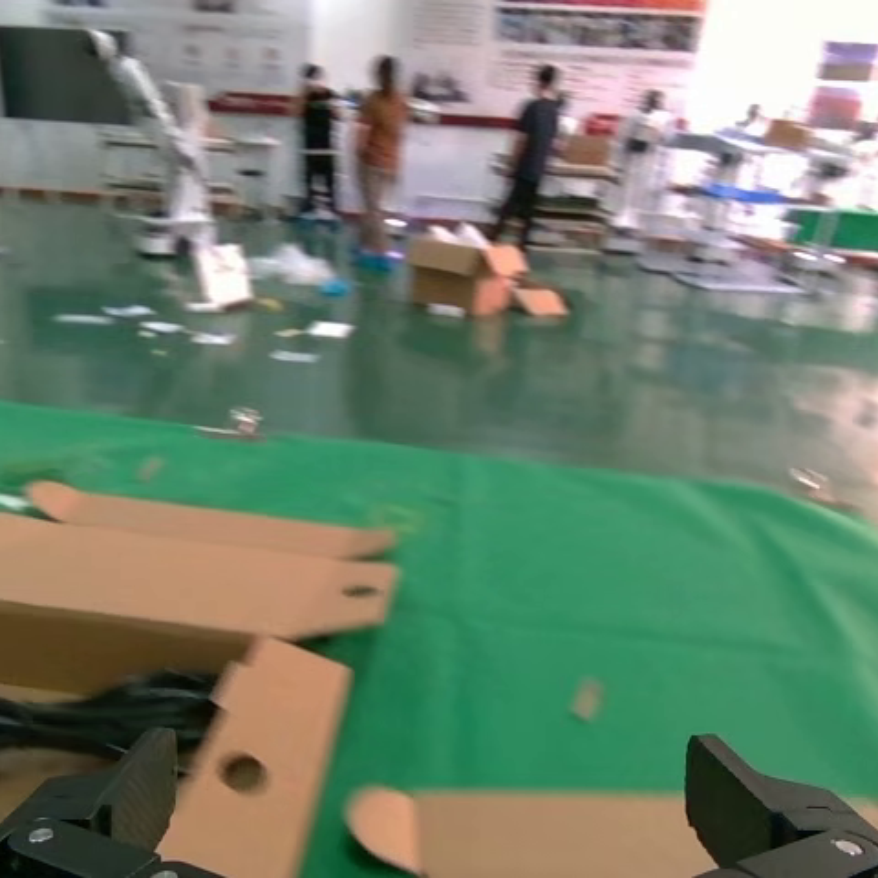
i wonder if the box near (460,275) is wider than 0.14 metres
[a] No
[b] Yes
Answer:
[b]
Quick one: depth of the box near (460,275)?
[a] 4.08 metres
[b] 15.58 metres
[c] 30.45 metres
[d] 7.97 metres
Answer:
[a]
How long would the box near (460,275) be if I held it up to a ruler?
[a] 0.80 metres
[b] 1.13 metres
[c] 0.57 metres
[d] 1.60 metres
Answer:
[c]
